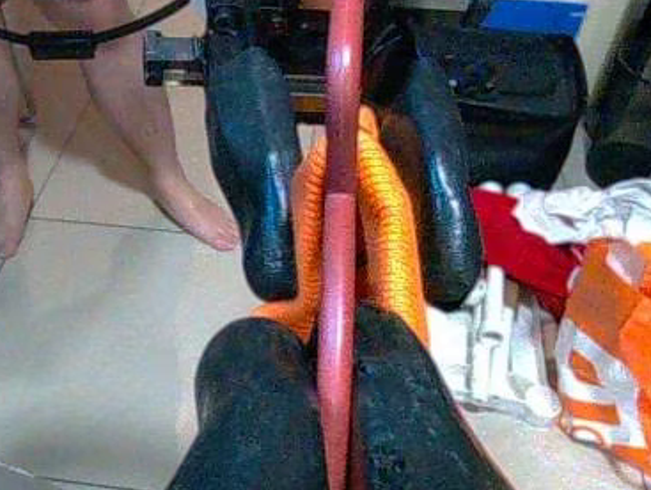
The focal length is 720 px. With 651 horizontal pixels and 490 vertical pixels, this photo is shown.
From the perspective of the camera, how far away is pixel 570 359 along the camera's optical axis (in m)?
1.025

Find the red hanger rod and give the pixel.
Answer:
(339, 132)

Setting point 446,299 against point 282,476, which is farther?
point 446,299

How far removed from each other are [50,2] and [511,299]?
856 millimetres

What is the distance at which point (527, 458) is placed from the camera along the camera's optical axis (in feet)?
3.476

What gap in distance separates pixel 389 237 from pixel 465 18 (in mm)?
87

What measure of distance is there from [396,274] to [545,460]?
1.033 metres

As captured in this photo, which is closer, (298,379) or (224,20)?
(298,379)

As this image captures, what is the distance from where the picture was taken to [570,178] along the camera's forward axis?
4.978 feet

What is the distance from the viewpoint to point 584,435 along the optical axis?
3.432ft

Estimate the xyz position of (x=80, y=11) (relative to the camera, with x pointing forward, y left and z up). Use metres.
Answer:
(1.063, 0.371, 0.350)

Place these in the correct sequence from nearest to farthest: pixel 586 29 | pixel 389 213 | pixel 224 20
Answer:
1. pixel 389 213
2. pixel 224 20
3. pixel 586 29

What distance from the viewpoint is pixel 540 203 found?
1314mm

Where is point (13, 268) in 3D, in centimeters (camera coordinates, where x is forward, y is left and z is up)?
(134.1, 61.2, -4.7)

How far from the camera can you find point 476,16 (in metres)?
0.185

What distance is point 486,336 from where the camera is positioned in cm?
112.5

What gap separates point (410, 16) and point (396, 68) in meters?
0.017

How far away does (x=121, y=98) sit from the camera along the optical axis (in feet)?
3.988
